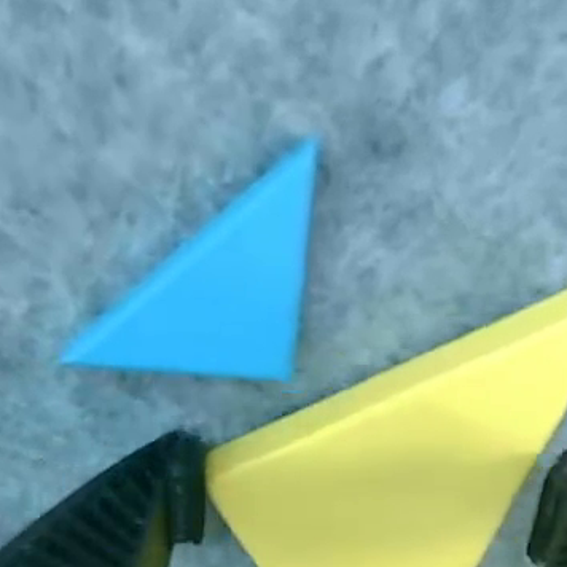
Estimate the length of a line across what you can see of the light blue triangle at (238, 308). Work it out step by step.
Real size ≈ 2.4 cm
Edges: (182, 243), (292, 369)
Apparent size = √((292 - 182)² + (369 - 243)²) = 167 px
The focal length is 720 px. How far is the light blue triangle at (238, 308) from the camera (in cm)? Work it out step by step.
Depth = focal length × real size / apparent size = 720 × 2.4 / 167 = 10.3 cm
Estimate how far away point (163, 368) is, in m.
0.104
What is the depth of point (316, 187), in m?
0.102
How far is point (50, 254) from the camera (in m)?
0.106
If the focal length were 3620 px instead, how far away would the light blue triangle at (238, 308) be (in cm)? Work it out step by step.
Depth = focal length × real size / apparent size = 3620 × 2.4 / 167 = 52.0 cm
